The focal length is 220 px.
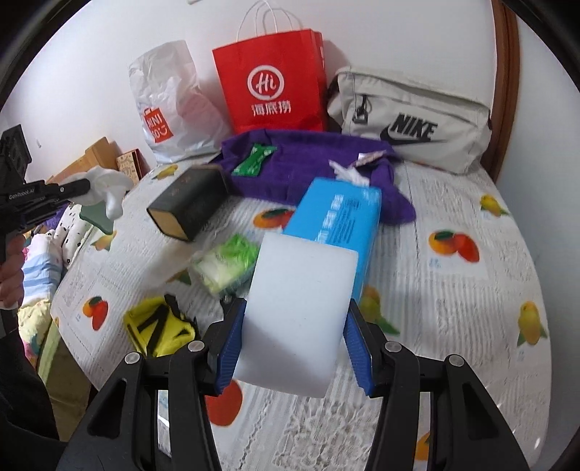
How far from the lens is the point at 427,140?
339 mm

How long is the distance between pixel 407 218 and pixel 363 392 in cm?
22.8

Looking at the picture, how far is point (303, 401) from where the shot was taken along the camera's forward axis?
0.527ft

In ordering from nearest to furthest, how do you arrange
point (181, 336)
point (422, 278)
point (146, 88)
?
point (181, 336)
point (422, 278)
point (146, 88)

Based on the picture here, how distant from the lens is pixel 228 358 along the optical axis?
7.9 centimetres

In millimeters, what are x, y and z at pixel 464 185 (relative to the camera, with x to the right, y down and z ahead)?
(335, -120, 334)

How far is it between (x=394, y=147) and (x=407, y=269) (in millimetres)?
276

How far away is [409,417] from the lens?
0.041 m

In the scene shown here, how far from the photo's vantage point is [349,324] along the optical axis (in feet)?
0.325

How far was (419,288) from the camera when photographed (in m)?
0.218

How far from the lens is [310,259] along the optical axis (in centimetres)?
10.9

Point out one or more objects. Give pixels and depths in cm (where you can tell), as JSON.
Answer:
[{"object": "Nike bag", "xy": [410, 123], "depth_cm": 33.5}, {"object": "white sponge block", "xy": [297, 315], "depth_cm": 10.1}, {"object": "dark green box", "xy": [189, 205], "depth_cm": 28.7}, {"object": "blue tissue pack", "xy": [337, 217], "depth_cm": 21.8}, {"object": "yellow mesh pouch", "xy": [160, 330]}, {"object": "green-white packet", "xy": [228, 266], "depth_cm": 23.9}]

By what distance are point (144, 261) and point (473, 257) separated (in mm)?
485

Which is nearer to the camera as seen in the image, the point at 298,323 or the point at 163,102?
the point at 298,323

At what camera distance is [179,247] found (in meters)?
0.308

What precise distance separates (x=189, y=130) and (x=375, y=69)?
434mm

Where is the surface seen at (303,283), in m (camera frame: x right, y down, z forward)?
(0.004, 0.018, 0.106)
